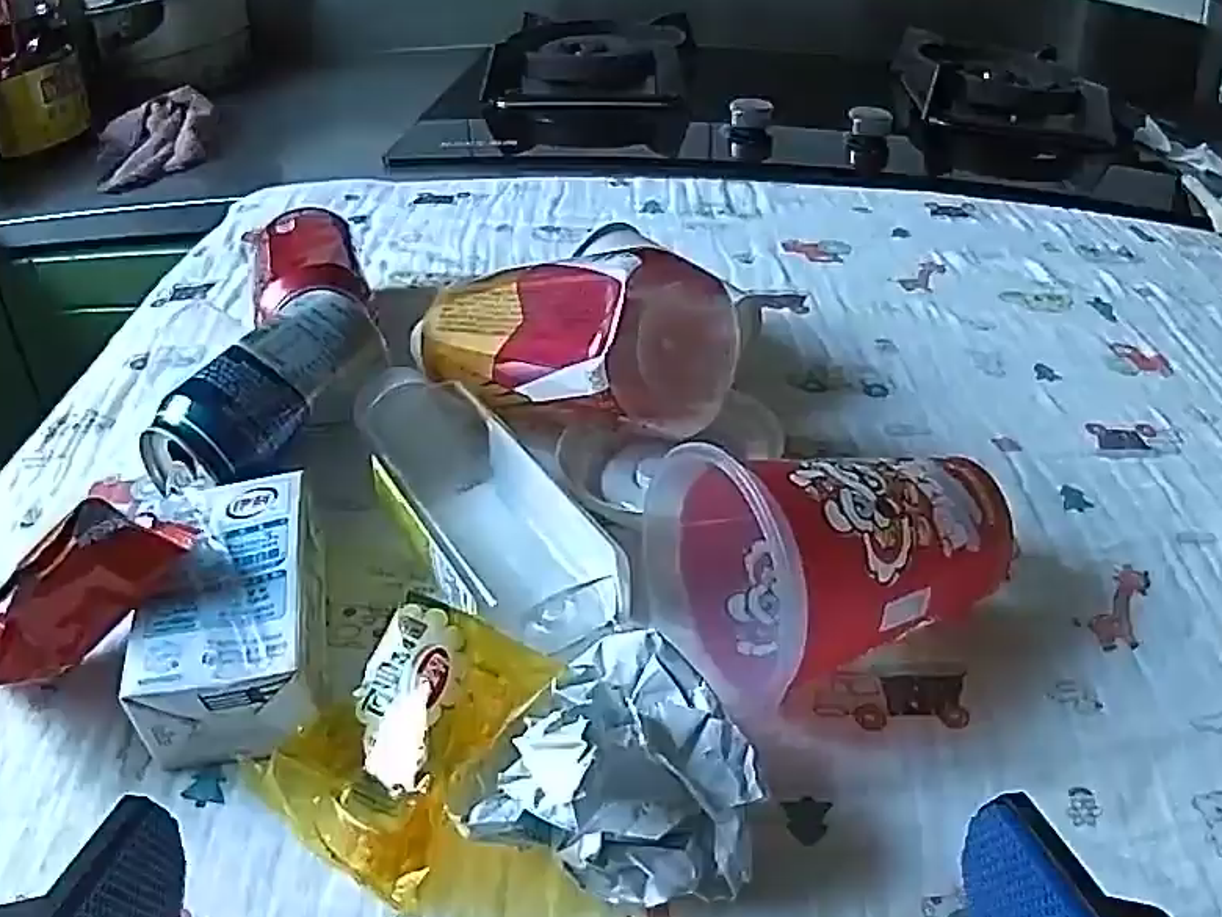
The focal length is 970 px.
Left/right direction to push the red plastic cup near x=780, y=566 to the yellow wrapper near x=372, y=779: left.
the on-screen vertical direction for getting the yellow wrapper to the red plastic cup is up
